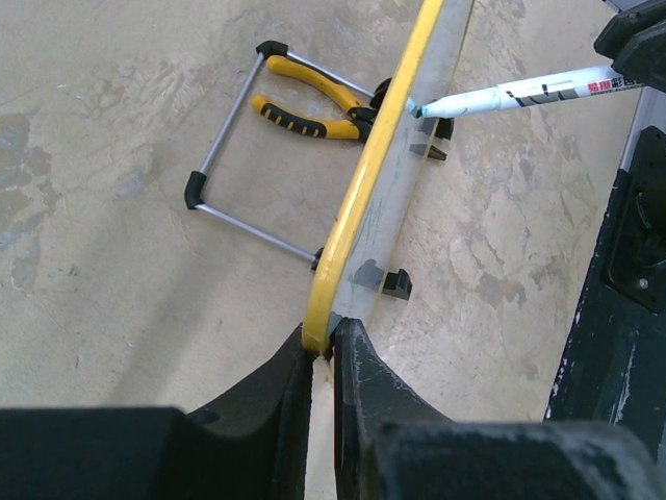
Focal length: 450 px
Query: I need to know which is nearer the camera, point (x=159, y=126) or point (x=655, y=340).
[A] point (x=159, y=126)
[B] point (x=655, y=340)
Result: A
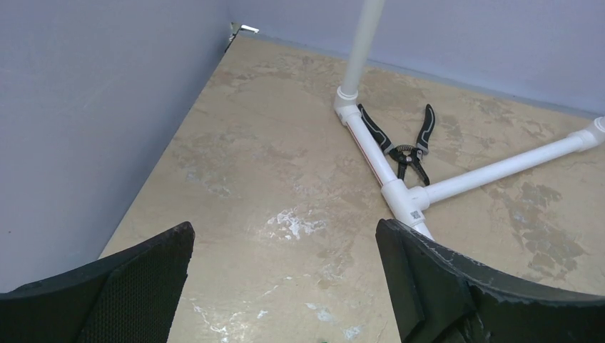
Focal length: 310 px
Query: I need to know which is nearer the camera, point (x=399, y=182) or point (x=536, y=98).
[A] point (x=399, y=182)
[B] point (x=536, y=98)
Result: A
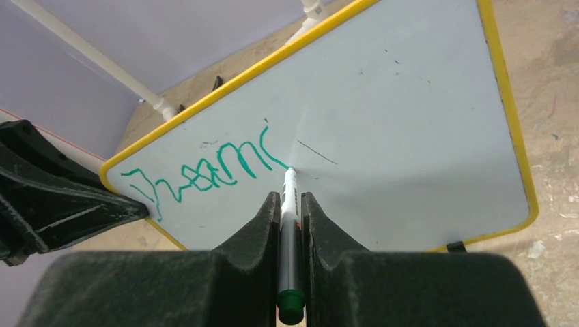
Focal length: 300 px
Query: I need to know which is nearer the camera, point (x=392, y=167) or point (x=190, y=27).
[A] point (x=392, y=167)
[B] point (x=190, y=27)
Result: A
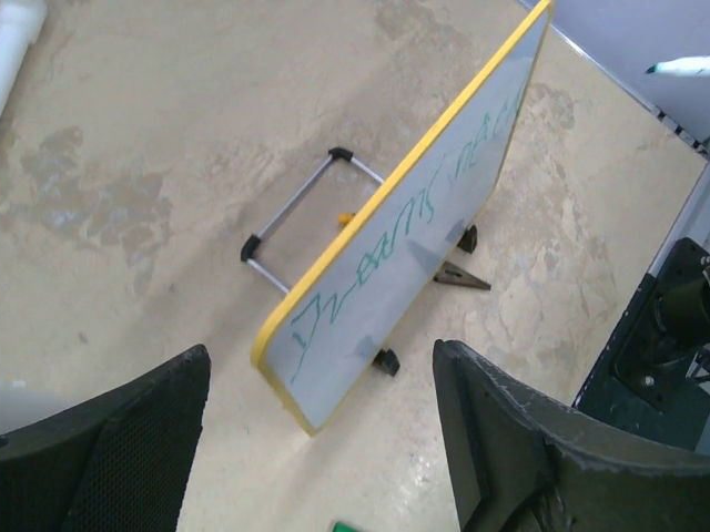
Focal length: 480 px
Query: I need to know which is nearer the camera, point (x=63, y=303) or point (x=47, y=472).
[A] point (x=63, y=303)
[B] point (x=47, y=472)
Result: B
